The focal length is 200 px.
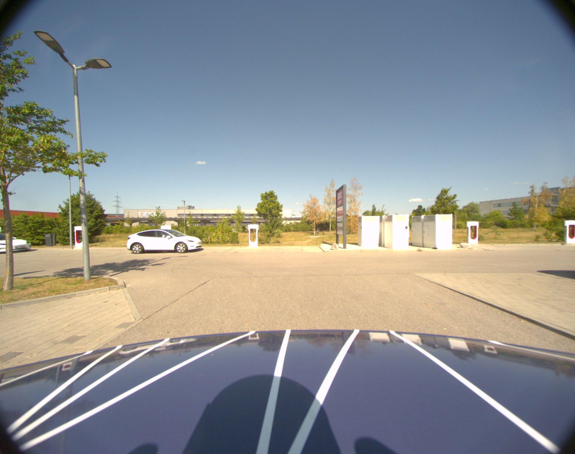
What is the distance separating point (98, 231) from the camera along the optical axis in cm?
2250

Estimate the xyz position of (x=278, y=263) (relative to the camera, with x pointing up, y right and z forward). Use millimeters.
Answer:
(-1624, -493, 9492)

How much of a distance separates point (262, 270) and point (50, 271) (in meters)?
8.86

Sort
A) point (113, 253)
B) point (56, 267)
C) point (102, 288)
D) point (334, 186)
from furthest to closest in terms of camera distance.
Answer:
point (334, 186) → point (113, 253) → point (56, 267) → point (102, 288)

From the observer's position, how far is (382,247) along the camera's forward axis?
1475 cm

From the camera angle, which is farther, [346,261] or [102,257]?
[102,257]

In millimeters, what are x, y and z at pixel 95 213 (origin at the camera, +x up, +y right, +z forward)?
(1753, -20947, 21872)

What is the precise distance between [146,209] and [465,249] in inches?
3709

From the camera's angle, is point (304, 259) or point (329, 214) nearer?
point (304, 259)

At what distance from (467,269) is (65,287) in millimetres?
12676

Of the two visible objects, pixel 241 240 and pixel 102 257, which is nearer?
pixel 102 257

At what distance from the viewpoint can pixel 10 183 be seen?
4.68m

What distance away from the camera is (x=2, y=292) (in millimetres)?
5337

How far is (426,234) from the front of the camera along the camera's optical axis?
13.9 meters

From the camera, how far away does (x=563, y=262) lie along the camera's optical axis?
28.0 feet

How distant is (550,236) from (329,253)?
20667mm

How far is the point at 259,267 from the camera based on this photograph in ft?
28.2

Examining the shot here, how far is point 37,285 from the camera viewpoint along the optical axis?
5.86m

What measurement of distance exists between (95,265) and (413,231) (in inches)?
777

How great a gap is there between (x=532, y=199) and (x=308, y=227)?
3943cm

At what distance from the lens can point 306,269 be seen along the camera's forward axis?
7.83m

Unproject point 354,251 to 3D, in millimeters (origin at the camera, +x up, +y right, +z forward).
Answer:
(-1422, 4260, 13043)

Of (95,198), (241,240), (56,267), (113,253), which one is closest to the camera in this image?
(56,267)
